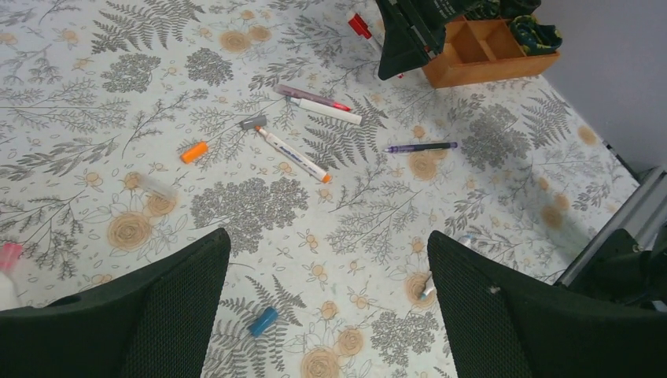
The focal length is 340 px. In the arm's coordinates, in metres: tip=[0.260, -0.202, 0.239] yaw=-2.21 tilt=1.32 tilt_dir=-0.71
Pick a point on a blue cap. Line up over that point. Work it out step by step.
Blue cap: at (263, 320)
Spot straight below the gripper: (271, 301)
Error right in the image ≈ -0.008 m
Error up in the image ≈ -0.020 m
Image right, in the arm's axes = (cos(yaw), sin(yaw)) = (cos(-2.21), sin(-2.21)) = (-0.597, -0.803)
Image up, in the arm's axes = (-sin(yaw), cos(yaw)) = (0.803, -0.597)
Move = error right * image right + error up * image up = -0.008 * (-0.597, -0.803) + (-0.020) * (0.803, -0.597) = (-0.011, 0.018) m
Target = tip + move = (0.260, -0.202) + (-0.011, 0.018) = (0.249, -0.184) m
Distance to move = sqrt((-0.011)^2 + 0.018^2) = 0.021 m
Lined up already (within 0.02 m)? 0.021 >= 0.02, so no
